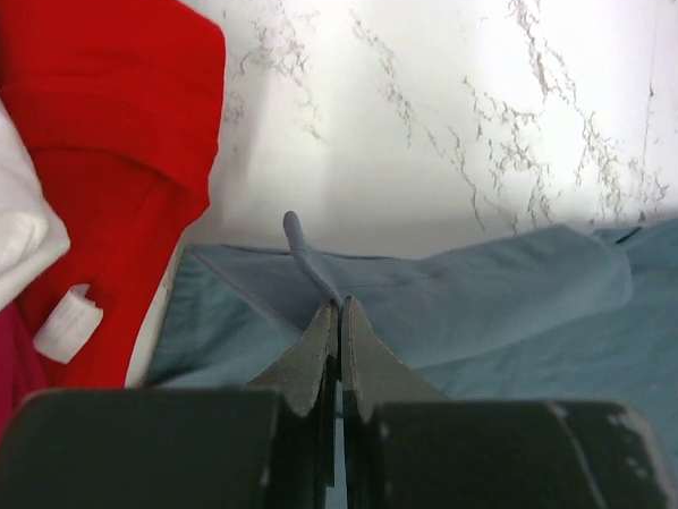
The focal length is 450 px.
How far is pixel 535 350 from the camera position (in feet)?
0.961

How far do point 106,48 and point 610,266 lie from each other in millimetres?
293

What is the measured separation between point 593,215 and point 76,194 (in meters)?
0.298

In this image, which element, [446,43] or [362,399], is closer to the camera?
[362,399]

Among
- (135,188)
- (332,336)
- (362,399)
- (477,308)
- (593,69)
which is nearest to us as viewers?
(362,399)

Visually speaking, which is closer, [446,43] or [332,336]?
[332,336]

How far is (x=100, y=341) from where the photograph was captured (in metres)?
0.180

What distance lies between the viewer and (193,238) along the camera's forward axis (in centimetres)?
27.1

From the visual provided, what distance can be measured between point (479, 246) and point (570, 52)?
0.142 metres

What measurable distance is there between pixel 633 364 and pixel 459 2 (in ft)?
0.880

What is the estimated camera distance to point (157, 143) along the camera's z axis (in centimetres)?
18.6

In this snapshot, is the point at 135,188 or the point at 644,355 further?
the point at 644,355

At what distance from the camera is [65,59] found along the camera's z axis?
0.549ft

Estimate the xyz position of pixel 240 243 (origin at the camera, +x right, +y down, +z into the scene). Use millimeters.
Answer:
(-60, -7, 272)

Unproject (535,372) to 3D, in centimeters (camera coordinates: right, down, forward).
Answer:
(13.2, 7.9, 29.4)

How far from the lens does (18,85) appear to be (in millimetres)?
165

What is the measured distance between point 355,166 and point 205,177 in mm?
102

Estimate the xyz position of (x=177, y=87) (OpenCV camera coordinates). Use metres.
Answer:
(-0.067, -0.070, 0.186)

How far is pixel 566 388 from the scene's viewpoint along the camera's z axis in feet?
0.969

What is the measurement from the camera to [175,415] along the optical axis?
3.3 centimetres

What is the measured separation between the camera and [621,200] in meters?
0.294

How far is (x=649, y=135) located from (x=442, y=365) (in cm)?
20.9

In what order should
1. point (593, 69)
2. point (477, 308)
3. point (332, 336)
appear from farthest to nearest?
point (593, 69) → point (477, 308) → point (332, 336)
